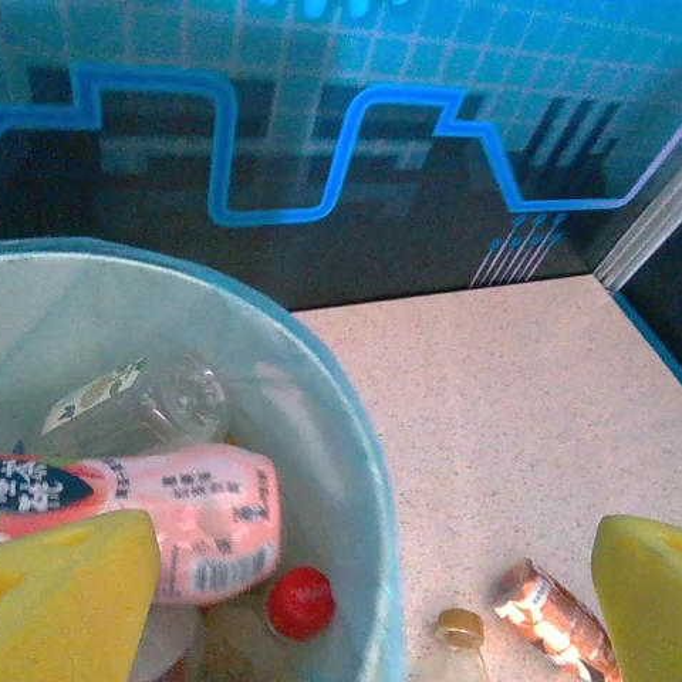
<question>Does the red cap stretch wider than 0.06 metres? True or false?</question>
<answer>false</answer>
